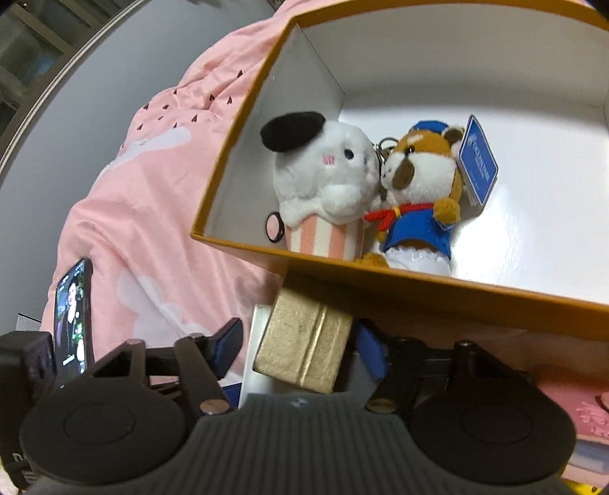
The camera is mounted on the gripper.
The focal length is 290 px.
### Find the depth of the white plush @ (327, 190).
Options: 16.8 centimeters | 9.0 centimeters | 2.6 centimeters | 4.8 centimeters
16.8 centimeters

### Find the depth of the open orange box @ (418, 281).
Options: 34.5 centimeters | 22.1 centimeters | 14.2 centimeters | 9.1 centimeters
9.1 centimeters

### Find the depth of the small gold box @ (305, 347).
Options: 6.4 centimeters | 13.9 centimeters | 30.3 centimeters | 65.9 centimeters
13.9 centimeters

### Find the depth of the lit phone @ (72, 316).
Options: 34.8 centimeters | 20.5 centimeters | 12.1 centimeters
20.5 centimeters

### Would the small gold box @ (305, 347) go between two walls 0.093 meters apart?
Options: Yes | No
Yes

